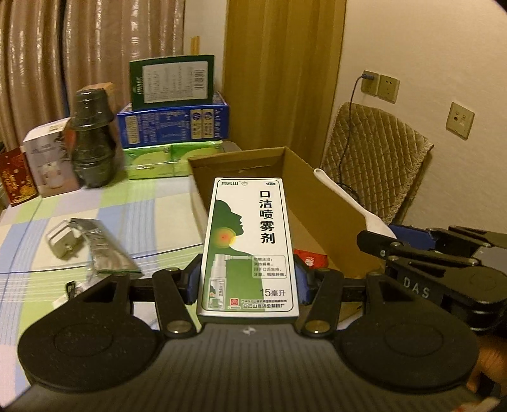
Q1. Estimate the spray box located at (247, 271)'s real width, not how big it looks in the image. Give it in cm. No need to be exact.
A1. 5 centimeters

